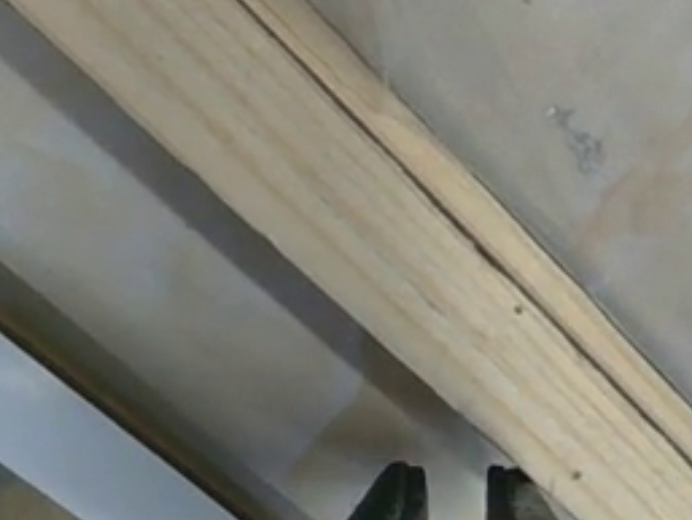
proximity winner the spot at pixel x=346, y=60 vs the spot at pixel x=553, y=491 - The spot at pixel x=346, y=60.
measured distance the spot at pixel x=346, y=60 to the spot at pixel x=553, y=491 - 0.07 meters.
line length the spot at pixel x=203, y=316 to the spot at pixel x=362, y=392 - 0.02 meters.
